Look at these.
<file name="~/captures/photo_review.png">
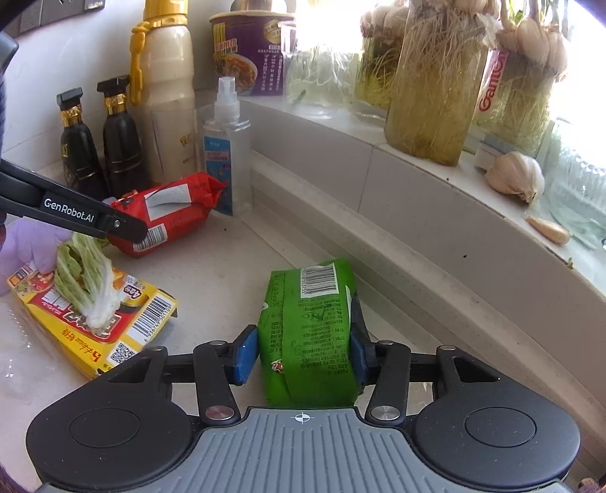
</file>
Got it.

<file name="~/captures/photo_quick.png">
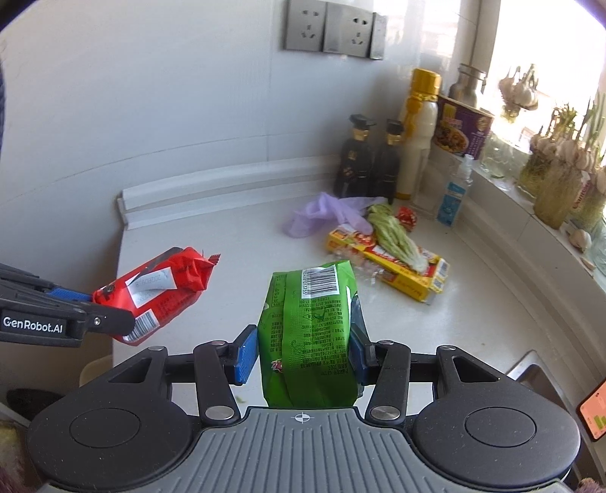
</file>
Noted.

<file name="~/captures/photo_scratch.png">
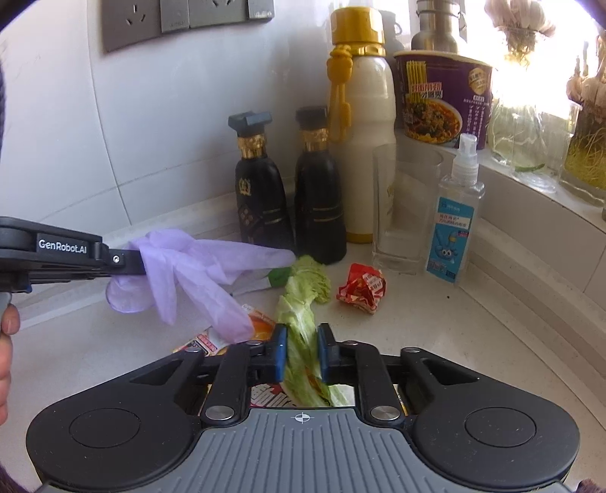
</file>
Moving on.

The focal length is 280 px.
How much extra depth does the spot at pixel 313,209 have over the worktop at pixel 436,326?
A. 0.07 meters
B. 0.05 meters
B

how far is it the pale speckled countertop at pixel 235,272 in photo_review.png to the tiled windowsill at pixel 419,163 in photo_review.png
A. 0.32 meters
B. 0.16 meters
B

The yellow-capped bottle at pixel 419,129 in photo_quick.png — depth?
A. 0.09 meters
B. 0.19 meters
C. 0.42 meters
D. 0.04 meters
C

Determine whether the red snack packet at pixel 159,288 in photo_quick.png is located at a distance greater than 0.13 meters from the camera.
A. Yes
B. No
A

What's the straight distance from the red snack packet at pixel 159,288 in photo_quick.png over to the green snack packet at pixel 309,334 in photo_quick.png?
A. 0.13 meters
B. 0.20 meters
A

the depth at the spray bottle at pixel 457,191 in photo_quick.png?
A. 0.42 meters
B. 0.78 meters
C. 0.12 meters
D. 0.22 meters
A

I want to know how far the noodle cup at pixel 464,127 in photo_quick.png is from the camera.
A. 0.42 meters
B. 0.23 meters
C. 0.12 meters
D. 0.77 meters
A

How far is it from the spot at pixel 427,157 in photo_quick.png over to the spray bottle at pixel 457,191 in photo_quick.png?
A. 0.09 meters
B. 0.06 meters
A

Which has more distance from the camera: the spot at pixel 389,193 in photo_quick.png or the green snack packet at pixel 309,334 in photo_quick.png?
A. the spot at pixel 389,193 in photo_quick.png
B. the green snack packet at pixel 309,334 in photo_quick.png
A

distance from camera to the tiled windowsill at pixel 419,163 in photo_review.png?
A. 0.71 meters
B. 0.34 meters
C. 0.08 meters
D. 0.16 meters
D

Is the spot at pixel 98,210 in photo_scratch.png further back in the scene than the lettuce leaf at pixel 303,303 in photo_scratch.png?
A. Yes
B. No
A

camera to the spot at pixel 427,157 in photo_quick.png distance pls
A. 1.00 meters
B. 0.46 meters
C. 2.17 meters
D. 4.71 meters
B

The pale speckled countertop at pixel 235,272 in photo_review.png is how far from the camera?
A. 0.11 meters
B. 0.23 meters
B

